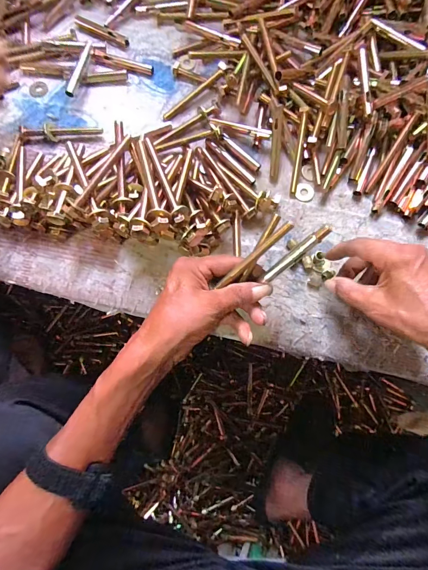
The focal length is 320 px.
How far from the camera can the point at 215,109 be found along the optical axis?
418mm

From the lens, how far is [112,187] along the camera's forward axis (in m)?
0.358

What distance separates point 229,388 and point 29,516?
453mm

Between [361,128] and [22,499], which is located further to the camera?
[361,128]

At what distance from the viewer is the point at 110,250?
387 mm

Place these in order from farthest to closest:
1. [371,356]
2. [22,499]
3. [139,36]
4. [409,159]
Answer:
[139,36]
[409,159]
[371,356]
[22,499]

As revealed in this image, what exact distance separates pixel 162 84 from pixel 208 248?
25.4 cm

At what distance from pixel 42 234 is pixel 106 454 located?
0.857 ft

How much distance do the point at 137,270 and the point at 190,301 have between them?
12.6 centimetres

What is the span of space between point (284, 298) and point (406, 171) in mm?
219

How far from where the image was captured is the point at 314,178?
0.408 m

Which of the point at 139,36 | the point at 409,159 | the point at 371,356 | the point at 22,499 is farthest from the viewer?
the point at 139,36

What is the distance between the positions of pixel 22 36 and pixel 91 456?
56.3 centimetres

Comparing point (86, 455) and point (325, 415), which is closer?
point (86, 455)

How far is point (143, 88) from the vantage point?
440 millimetres

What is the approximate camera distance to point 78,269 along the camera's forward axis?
37.4 cm

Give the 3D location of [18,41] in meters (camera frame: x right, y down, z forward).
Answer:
(-0.280, -0.350, 0.460)

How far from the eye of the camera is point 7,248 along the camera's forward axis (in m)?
0.387

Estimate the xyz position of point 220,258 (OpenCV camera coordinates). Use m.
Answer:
(0.007, -0.026, 0.311)

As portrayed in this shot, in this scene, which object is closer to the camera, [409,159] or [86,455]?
[86,455]

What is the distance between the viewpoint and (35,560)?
0.249 metres

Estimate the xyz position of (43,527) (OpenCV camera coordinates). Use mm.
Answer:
(-136, 194, 251)

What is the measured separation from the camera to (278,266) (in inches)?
11.79
